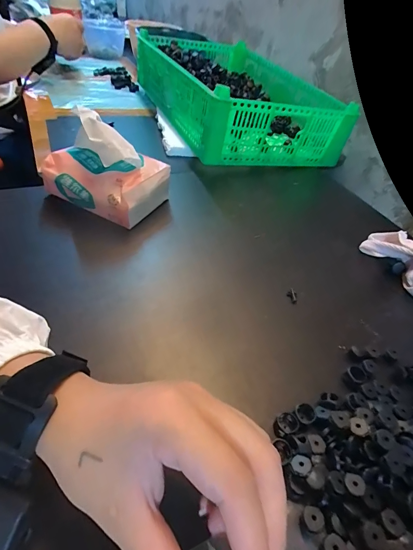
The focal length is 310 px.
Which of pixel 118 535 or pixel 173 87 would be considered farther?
pixel 173 87

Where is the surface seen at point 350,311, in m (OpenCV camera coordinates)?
(0.158, 0.040, 0.343)

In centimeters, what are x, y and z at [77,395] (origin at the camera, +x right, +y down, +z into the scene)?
(-7.1, 6.7, 17.3)

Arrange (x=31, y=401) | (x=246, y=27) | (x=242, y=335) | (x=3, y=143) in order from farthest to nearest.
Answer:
(x=246, y=27) → (x=3, y=143) → (x=242, y=335) → (x=31, y=401)

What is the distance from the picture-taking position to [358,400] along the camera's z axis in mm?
250

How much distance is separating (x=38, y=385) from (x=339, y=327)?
0.909ft

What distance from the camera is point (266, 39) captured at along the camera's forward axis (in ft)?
2.725

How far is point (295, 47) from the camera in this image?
729 millimetres

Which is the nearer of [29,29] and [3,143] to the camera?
[29,29]

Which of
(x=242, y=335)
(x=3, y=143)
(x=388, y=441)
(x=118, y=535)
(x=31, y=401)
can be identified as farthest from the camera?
(x=3, y=143)

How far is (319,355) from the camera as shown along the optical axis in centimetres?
30.0

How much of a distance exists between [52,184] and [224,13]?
912mm

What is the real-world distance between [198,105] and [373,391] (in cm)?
47.2

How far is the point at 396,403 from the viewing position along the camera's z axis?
0.258 meters

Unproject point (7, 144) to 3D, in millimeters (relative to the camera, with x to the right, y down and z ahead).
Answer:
(-504, -331, 791)

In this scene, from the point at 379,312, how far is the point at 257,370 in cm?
16.8

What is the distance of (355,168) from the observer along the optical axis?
65.6 centimetres

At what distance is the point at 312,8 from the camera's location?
651 millimetres

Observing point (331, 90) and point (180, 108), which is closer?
point (180, 108)

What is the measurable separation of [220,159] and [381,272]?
0.989ft

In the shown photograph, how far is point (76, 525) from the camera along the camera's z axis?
0.595 ft

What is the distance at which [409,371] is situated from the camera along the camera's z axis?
0.921 feet

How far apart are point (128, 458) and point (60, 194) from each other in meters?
0.357
